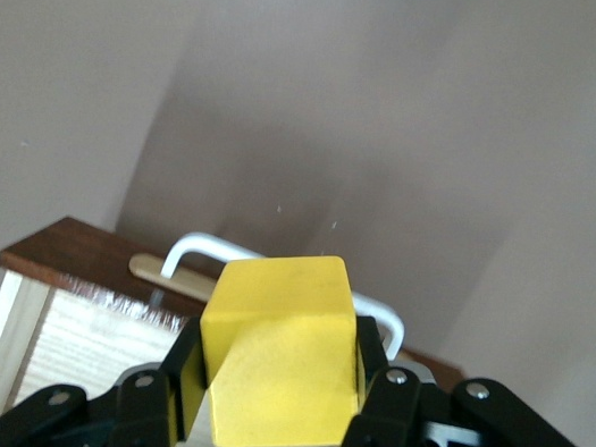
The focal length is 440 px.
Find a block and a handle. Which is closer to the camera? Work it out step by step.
Block: pixel (279, 339), depth: about 13.5 cm
Handle: pixel (211, 245), depth: about 27.5 cm
Comparison: 13.5 < 27.5
Closer: block
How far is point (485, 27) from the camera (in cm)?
38.5
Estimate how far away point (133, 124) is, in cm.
39.1
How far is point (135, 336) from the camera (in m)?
0.314
